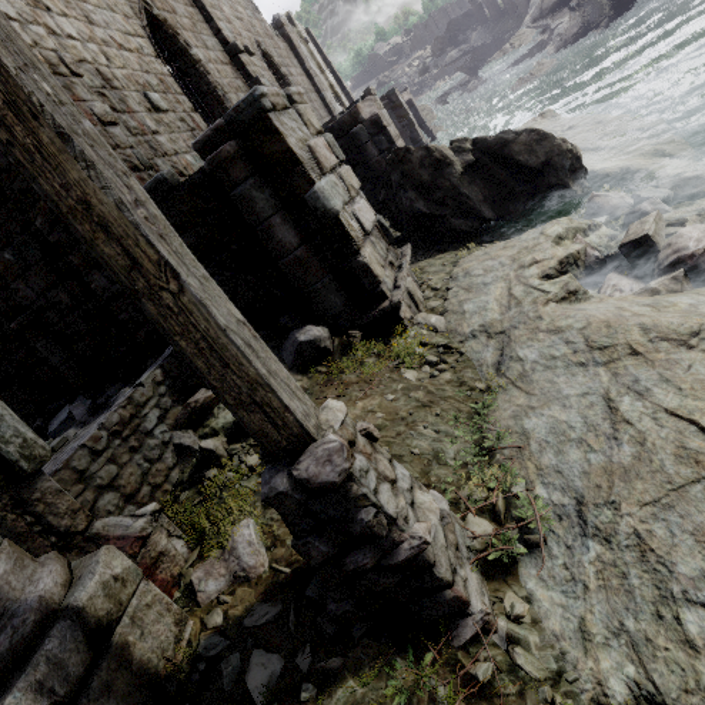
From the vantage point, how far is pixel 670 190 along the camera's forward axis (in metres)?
7.57

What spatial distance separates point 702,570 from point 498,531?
1083 millimetres

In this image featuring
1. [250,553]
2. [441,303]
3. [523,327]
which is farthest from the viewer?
[441,303]

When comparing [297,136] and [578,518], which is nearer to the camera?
[578,518]

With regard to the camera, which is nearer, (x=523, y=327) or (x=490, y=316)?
(x=523, y=327)

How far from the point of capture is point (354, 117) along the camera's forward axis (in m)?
13.1

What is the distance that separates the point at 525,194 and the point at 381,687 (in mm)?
9106

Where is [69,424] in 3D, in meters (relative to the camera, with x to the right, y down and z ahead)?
(-3.83, 0.96, 6.12)

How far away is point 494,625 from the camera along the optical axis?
261cm

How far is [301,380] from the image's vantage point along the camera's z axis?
5.53 metres

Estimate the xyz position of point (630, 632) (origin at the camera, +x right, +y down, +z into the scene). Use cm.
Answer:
(146, 147, 251)

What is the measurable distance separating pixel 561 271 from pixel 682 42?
1888 centimetres

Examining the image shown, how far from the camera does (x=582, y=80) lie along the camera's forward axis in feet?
71.8

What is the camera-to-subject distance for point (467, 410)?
4757 mm

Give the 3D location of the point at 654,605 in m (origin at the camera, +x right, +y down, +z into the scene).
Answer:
(1.61, 1.34, 2.54)

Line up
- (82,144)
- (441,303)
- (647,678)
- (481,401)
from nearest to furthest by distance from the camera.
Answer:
(82,144) → (647,678) → (481,401) → (441,303)

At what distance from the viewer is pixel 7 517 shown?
2972 millimetres

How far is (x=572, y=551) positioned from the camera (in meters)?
3.02

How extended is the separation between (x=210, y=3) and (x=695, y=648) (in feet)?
55.4

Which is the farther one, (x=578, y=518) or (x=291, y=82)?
(x=291, y=82)

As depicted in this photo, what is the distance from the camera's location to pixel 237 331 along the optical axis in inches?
91.3

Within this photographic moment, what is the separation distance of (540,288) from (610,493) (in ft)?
11.0

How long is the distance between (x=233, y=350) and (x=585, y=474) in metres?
2.66
